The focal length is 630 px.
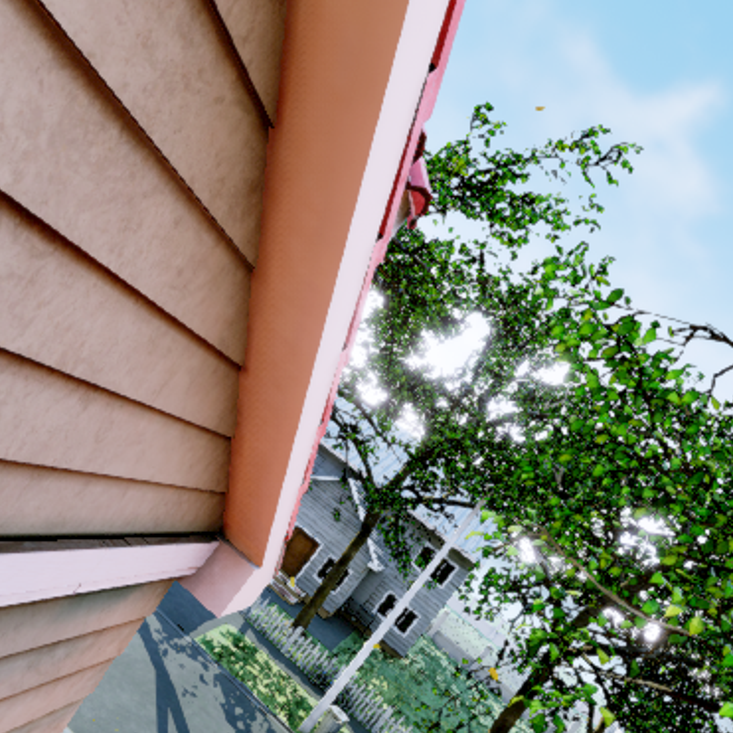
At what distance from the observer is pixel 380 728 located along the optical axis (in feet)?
67.3

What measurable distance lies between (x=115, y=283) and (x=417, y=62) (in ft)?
2.61

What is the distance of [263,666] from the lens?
1862 cm

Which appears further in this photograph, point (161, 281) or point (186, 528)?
point (186, 528)

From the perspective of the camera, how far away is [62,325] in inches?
52.3

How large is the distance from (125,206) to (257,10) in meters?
0.46

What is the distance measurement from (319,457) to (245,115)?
103 feet

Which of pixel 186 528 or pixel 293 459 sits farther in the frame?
pixel 186 528

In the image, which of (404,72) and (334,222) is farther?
(334,222)

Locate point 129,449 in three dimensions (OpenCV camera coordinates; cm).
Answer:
(-72, 26, 185)

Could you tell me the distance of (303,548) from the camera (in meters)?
28.4

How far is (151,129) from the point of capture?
1.25 meters

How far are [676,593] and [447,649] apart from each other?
131 ft

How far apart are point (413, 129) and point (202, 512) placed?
5.99 feet

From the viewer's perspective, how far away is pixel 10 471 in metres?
1.45

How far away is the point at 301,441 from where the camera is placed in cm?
230

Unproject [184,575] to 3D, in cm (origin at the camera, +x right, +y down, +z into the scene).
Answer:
(-91, 104, 296)

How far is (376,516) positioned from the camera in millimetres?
23409

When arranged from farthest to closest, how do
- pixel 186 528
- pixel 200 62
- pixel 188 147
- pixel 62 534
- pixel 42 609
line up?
1. pixel 186 528
2. pixel 42 609
3. pixel 62 534
4. pixel 188 147
5. pixel 200 62

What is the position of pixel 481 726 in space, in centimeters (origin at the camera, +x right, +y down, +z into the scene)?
(556, 1761, 2931)

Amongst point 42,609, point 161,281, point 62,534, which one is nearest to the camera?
point 161,281

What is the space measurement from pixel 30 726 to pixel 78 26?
2.75 m

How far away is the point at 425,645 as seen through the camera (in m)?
37.2
